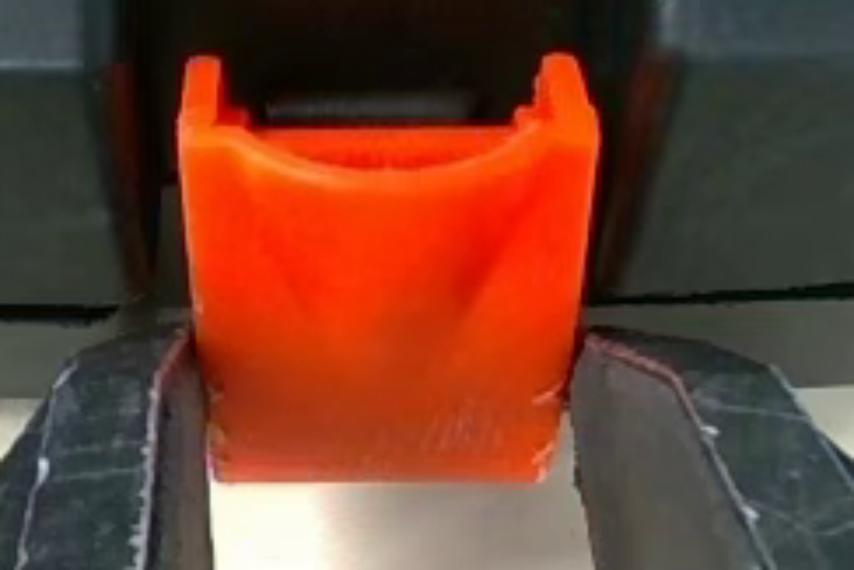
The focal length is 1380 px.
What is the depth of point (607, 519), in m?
0.104
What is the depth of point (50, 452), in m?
0.087
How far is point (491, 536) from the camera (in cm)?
14.2
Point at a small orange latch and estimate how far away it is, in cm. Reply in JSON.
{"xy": [383, 271], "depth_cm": 9.8}
